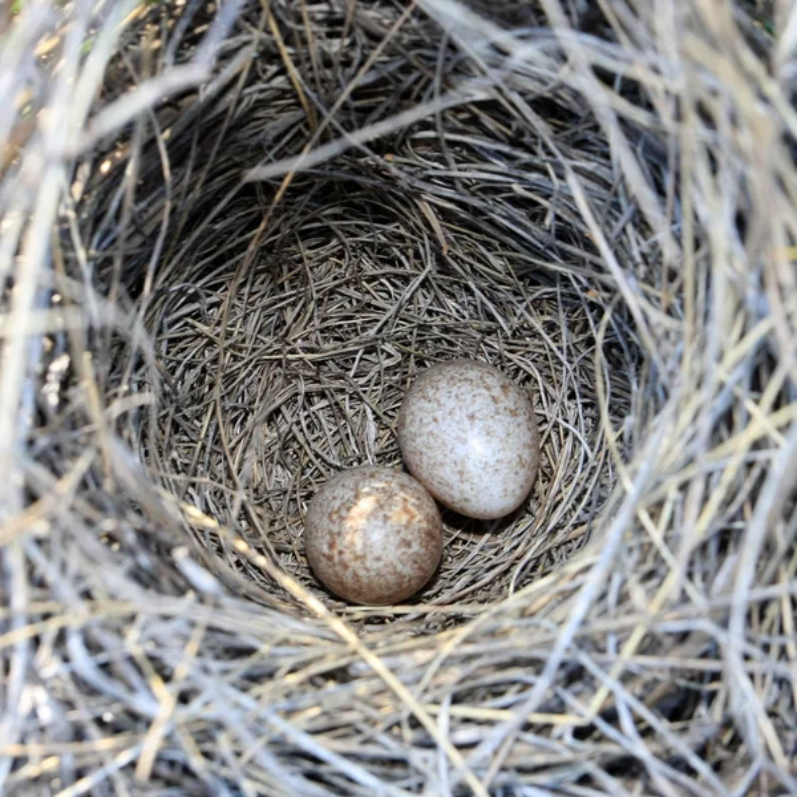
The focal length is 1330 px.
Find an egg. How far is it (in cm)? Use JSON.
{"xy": [470, 437], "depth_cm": 15.2}
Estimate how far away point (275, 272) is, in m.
0.163
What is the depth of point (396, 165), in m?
0.151
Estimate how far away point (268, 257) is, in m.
0.161
